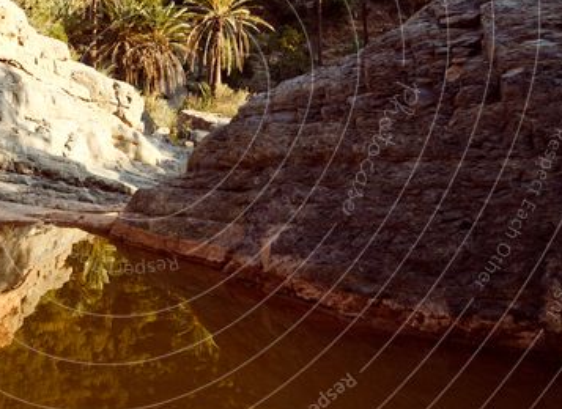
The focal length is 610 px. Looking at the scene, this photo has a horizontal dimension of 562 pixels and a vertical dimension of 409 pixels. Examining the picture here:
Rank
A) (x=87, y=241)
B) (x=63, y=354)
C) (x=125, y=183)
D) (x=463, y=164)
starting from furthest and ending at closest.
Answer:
(x=125, y=183)
(x=87, y=241)
(x=463, y=164)
(x=63, y=354)

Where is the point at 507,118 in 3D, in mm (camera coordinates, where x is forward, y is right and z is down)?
(6930, 2333, -940)

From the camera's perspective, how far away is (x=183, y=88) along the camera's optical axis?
3908 centimetres

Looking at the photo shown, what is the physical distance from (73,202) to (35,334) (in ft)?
29.6

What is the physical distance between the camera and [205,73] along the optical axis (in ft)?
136

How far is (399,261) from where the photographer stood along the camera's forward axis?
6.77 m

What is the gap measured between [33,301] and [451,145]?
507cm

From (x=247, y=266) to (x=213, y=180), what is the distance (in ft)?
6.81

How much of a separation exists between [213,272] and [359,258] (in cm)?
225

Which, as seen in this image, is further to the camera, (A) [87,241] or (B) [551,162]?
(A) [87,241]

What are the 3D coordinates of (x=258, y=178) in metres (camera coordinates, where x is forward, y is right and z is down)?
(8.93, -0.36, -0.39)

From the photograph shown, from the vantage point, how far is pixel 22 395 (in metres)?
4.15

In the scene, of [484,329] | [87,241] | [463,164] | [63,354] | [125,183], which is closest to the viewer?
[63,354]

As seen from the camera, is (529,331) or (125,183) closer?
(529,331)

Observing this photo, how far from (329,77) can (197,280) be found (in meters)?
3.56

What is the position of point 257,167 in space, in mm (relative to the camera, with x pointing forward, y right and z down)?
(9058, -389, -563)

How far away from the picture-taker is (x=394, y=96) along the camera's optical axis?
8.03 m

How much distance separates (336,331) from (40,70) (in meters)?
16.3

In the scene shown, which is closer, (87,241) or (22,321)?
(22,321)

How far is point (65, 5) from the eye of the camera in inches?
1279

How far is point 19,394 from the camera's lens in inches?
164

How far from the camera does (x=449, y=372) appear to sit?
5.29 m

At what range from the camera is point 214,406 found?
4.22m
